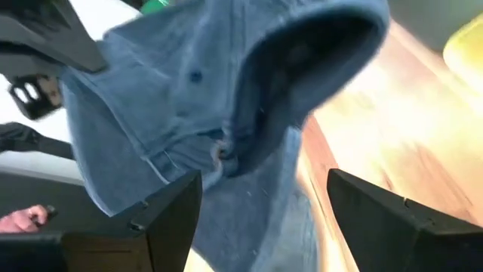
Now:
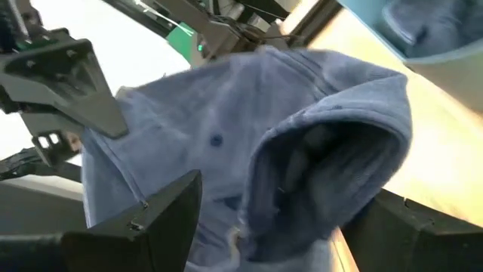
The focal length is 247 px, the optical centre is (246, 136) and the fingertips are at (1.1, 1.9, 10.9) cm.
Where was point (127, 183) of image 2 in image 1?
[112, 112]
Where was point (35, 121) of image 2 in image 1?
[10, 63]
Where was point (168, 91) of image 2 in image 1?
[146, 32]
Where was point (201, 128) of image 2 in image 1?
[180, 67]
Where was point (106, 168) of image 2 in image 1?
[89, 105]
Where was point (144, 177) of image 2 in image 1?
[128, 108]
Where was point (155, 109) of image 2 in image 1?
[134, 50]
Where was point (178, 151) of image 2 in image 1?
[160, 88]
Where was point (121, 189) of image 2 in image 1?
[107, 125]
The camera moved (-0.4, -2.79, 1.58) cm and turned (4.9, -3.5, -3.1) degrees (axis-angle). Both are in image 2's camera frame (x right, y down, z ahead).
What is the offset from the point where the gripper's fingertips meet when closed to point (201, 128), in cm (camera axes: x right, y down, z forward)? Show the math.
Same point in image 1: (180, 67)
Lens distortion: small
Corrected for the turn = (180, 67) rotated by (-4.9, 3.5, 3.1) degrees = (200, 87)
Shift in y = 87 − 128 = -41 px
Pixels from centre = 87 − 136 = -49 px
Depth = (focal length × move down − pixels from centre × move ahead) / shift = (247 × (-2.79) − (-49) × 1.58) / (-41) = (-689.13 − (-77.42)) / (-41) = -611.71 / (-41) = 14.9 cm
Right of the camera = (x − centre x) × depth / focal length = (201 − 246) × 14.9 / 247 = -2.7 cm
Down from the camera = (y − centre y) × depth / focal length = (128 − 136) × 14.9 / 247 = -0.5 cm
Offset = (right, down, depth) − fingertips = (-2.7, -0.5, 14.9) − (1.1, 1.9, 10.9) = (-3.8, -2.4, 4.0) cm
Between the fingers? no
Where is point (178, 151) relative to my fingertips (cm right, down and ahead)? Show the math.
Same point in image 1: (160, 88)
Lens distortion: small
Corrected for the turn = (160, 88) rotated by (-4.9, 3.5, 3.1) degrees = (180, 106)
Shift in y = 106 − 151 = -45 px
Pixels from centre = 106 − 136 = -30 px
Depth = (focal length × move down − pixels from centre × move ahead) / shift = (247 × (-2.79) − (-30) × 1.58) / (-45) = (-689.13 − (-47.4)) / (-45) = -641.73 / (-45) = 14.3 cm
Right of the camera = (x − centre x) × depth / focal length = (178 − 246) × 14.3 / 247 = -3.9 cm
Down from the camera = (y − centre y) × depth / focal length = (151 − 136) × 14.3 / 247 = 0.9 cm
Offset = (right, down, depth) − fingertips = (-3.9, 0.9, 14.3) − (1.1, 1.9, 10.9) = (-5.0, -1.0, 3.4) cm
Between the fingers? no
